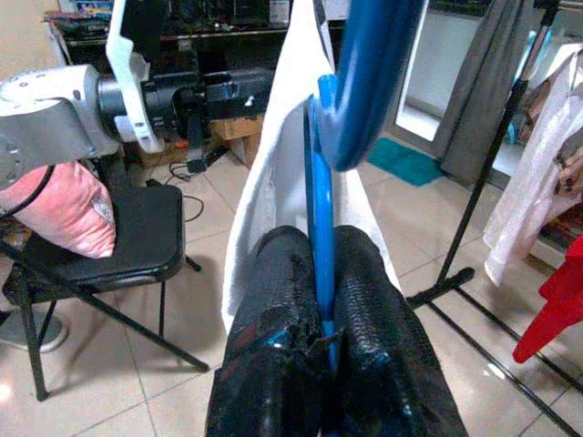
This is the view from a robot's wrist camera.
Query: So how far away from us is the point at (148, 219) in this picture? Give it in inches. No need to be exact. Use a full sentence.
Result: The point at (148, 219) has a depth from the camera of 37 in.
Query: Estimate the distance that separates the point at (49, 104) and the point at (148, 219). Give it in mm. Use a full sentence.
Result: Measured point to point, the point at (49, 104) and the point at (148, 219) are 763 mm apart.
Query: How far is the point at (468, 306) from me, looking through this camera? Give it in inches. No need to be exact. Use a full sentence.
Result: The point at (468, 306) is at a depth of 44 in.
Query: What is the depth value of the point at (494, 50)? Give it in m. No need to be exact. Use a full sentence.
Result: The estimated depth of the point at (494, 50) from the camera is 1.39 m.
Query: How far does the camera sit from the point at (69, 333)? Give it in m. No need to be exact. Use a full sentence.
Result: From where the picture was taken, the point at (69, 333) is about 1.12 m away.
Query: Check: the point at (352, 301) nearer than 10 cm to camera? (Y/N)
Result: Y
